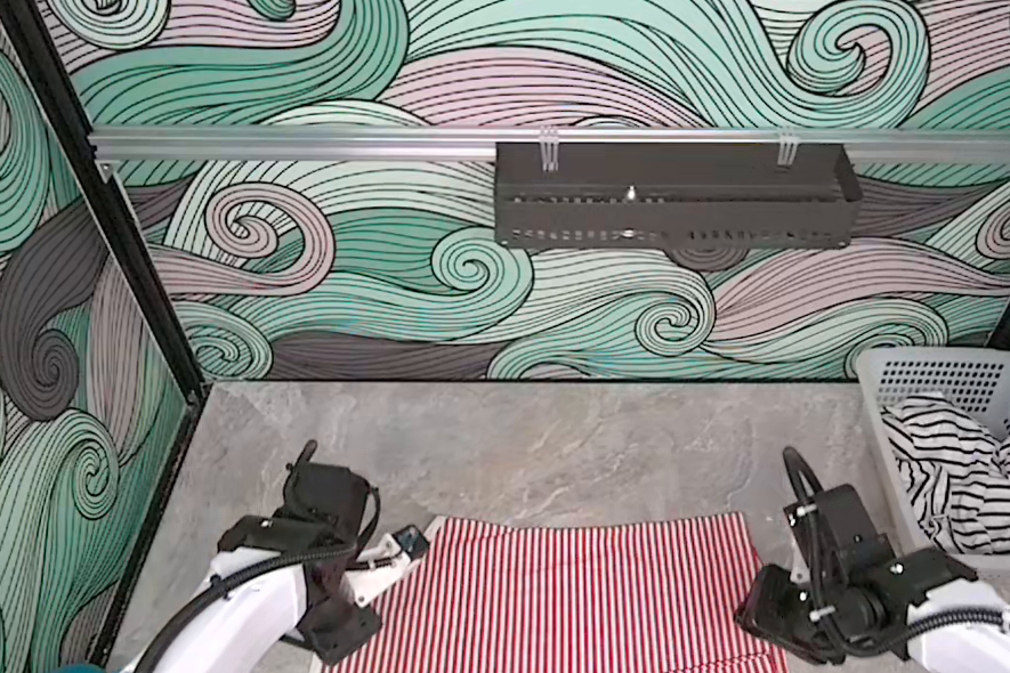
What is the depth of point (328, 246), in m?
1.105
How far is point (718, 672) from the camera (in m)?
0.930
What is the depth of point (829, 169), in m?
0.972
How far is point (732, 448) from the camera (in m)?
1.160
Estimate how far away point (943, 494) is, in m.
1.061
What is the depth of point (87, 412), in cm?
100.8
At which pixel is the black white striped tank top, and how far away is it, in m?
(975, 489), 1.060 m
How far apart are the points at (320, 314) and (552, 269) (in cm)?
33.2
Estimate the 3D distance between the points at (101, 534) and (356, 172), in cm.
55.2
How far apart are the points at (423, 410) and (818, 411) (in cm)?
57.5
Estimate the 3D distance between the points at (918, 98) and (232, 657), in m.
0.917
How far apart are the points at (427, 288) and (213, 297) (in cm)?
30.0
